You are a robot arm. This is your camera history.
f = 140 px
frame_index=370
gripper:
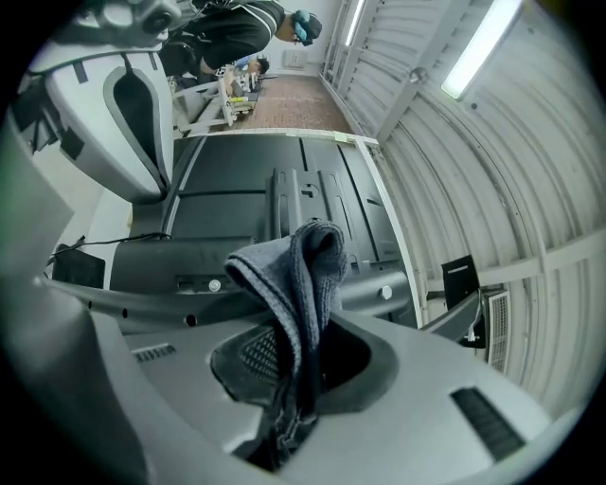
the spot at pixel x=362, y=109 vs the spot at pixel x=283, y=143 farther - the spot at pixel x=362, y=109
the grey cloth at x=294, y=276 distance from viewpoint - 0.077 metres
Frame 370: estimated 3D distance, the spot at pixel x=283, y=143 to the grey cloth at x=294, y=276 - 0.461 metres
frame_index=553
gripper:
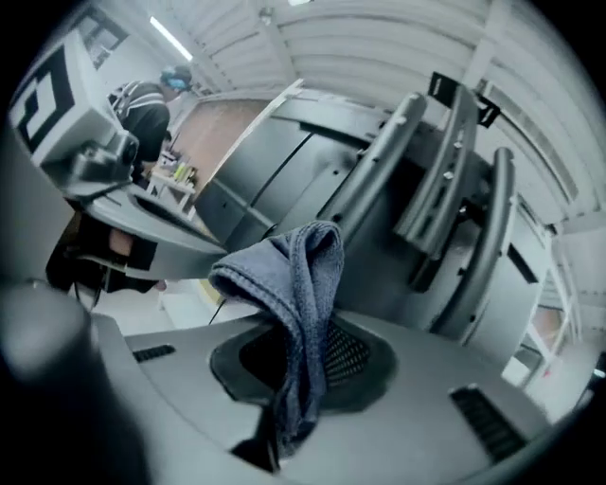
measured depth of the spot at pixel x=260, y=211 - 0.337 metres
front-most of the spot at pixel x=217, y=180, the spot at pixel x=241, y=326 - the spot at pixel x=241, y=326
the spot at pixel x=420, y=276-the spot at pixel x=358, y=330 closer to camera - the spot at pixel x=358, y=330
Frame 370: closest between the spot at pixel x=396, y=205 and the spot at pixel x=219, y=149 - the spot at pixel x=219, y=149
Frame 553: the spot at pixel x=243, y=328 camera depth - 0.068 metres
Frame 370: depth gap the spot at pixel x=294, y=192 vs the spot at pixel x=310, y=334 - 0.150 metres
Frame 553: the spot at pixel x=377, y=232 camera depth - 0.225 metres
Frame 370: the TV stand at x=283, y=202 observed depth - 0.209 metres
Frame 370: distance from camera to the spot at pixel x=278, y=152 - 0.377 metres
